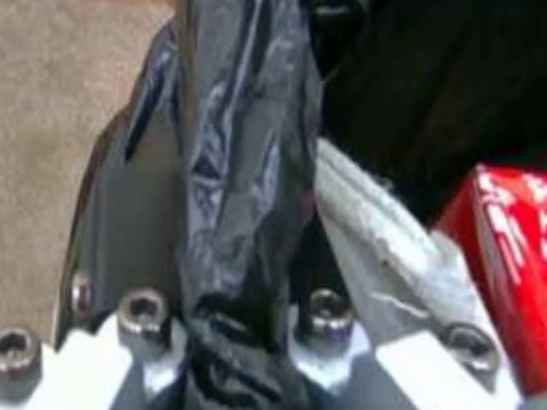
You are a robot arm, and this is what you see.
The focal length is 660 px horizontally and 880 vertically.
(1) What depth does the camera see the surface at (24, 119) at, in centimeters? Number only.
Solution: 73.4
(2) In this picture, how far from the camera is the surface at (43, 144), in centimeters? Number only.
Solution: 72.8
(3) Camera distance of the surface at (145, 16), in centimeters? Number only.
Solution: 89.4
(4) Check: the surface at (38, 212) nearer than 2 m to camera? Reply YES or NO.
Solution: YES
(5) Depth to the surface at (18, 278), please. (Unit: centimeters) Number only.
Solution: 64.0
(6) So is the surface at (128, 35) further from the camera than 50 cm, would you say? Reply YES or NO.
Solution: YES
